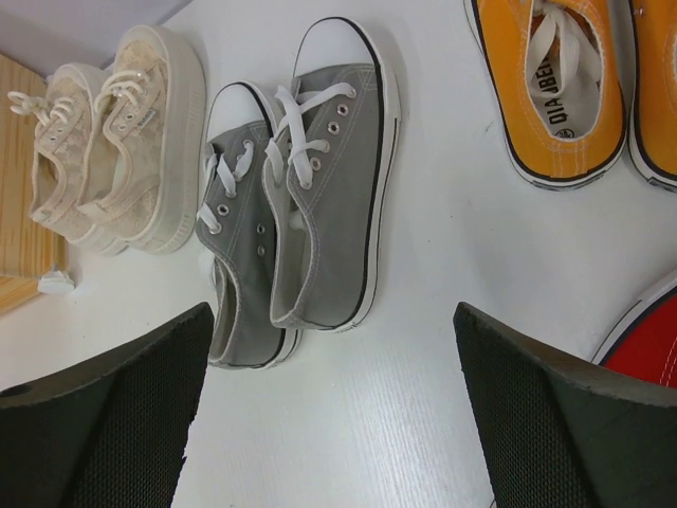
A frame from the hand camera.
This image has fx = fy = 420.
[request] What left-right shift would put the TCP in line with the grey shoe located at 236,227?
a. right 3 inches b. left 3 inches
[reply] b
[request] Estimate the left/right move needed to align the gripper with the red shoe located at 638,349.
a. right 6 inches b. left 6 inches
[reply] a
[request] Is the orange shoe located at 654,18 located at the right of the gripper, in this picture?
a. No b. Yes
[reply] b
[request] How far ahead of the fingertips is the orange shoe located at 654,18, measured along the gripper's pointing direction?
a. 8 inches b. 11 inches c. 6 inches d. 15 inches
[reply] c
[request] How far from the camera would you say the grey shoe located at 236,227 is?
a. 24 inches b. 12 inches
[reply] b
